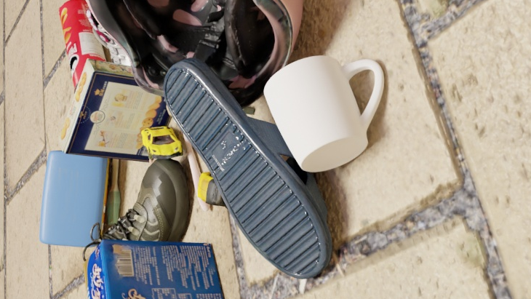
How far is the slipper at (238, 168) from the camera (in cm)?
70.5
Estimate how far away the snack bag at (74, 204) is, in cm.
116.4
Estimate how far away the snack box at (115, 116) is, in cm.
98.2
